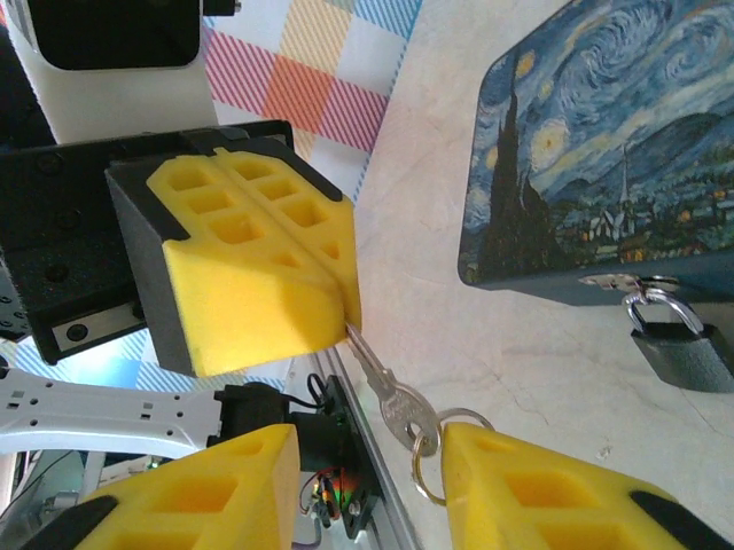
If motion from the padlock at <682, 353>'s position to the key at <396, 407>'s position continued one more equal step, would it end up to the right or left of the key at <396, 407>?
Left
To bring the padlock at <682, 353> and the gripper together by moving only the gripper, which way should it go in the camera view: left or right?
Right
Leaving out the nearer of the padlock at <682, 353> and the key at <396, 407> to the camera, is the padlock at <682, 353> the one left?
Yes
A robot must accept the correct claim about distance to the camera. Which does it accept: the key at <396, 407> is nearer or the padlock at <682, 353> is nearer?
The key is nearer
